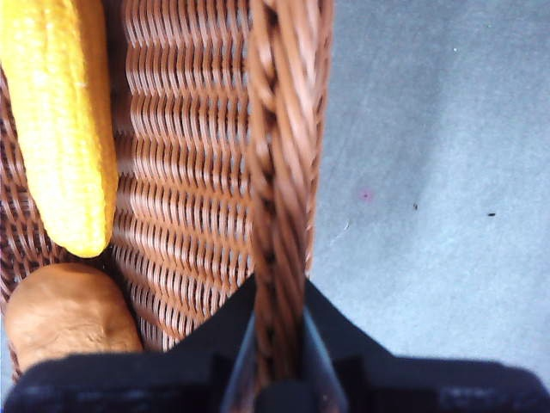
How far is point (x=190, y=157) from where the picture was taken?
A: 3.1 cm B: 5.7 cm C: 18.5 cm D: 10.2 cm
C: 18.5 cm
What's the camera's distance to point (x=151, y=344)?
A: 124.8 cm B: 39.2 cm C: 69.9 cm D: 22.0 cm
D: 22.0 cm
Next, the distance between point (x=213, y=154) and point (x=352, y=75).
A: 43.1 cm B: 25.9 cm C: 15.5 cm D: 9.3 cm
C: 15.5 cm
